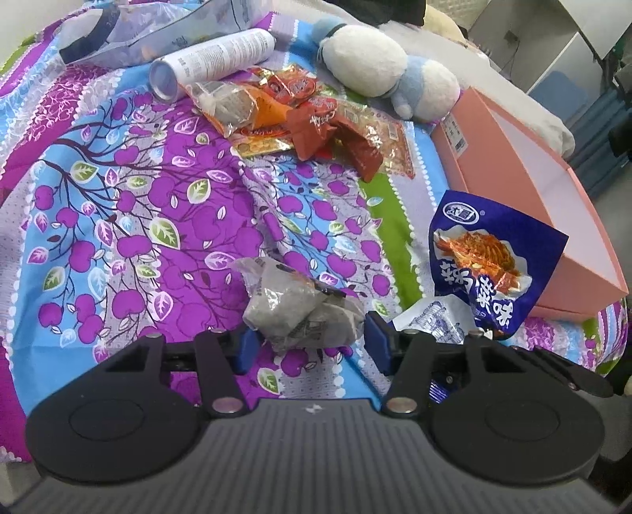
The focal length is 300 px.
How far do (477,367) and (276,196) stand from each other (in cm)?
22.0

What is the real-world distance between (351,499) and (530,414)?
0.147 ft

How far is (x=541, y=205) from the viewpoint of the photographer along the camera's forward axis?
0.225 meters

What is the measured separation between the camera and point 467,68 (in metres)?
0.653

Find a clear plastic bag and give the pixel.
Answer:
[157, 28]

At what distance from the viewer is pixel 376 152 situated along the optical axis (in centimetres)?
30.8

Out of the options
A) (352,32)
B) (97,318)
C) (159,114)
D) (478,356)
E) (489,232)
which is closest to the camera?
(478,356)

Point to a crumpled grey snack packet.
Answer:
[301,312]

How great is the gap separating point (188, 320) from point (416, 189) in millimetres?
294

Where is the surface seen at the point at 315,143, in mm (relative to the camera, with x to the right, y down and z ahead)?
(0, -107, 292)

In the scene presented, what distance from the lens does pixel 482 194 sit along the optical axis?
0.314 metres

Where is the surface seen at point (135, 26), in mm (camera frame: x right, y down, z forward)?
(-256, -314, 270)

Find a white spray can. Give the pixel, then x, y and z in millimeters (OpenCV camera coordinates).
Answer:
[213,63], at (-120, -216, 284)

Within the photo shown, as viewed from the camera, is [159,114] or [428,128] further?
[428,128]

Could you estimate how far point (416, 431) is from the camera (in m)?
0.050

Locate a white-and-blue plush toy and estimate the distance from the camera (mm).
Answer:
[387, 75], 369 mm

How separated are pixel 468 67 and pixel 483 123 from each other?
53.5cm

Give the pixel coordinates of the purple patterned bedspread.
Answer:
(118, 206)

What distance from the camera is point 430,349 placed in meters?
0.089

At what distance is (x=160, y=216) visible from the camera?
0.208 m

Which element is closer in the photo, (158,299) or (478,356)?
(478,356)

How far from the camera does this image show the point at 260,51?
0.349 m
